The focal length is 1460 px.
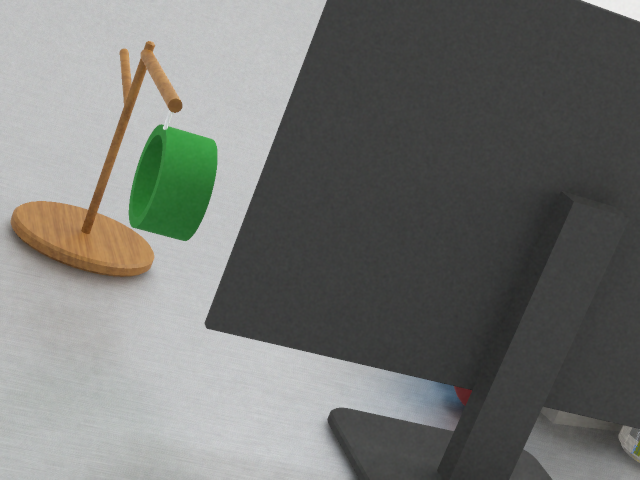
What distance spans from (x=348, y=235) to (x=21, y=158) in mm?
646

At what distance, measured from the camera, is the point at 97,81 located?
7.062ft

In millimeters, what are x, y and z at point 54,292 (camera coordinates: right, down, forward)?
(-246, 49, 1353)

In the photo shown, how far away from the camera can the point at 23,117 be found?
1841mm

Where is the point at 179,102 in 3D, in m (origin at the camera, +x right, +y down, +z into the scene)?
(-0.122, -0.119, 1.267)

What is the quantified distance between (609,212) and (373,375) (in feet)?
1.18

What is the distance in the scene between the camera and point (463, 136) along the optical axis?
3.791ft

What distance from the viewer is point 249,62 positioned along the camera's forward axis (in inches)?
106.66

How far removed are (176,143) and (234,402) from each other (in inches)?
9.09

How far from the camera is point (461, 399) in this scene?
4.767ft

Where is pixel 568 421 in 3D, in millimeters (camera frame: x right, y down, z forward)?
(260, 190, 1529)

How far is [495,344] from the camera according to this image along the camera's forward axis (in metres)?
1.23

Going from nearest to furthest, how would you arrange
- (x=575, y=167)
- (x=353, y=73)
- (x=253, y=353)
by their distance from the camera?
1. (x=353, y=73)
2. (x=575, y=167)
3. (x=253, y=353)

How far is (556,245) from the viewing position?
1187 mm

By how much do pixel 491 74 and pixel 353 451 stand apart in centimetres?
34.3

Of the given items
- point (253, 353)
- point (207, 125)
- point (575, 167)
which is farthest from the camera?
point (207, 125)

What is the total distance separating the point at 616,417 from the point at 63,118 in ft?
2.96

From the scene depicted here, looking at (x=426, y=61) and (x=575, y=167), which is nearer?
(x=426, y=61)

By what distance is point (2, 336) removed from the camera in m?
1.23

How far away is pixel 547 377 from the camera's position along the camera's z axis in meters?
1.24

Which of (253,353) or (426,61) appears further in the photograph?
(253,353)

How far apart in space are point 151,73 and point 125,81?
0.13 meters

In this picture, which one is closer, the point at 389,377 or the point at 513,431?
the point at 513,431
